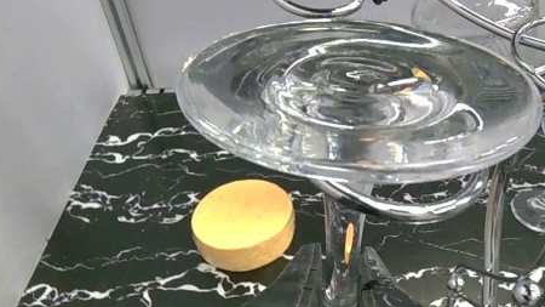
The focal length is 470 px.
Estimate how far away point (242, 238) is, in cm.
48.0
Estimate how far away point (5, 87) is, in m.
0.470
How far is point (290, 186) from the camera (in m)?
0.592
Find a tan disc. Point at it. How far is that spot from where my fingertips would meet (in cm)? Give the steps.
Where the fingertips would meet: pixel (337, 258), depth: about 14.9 cm
Tan disc: pixel (242, 223), depth: about 49.5 cm
Forward = object depth - fingertip depth = 49.5 - 14.9 = 34.6 cm
Right of the fingertips: about -10.3 cm
Down from the fingertips: about 0.8 cm
Distance = sqrt(forward^2 + right^2 + down^2) = sqrt(34.6^2 + (-10.3)^2 + 0.8^2) = 36.1 cm
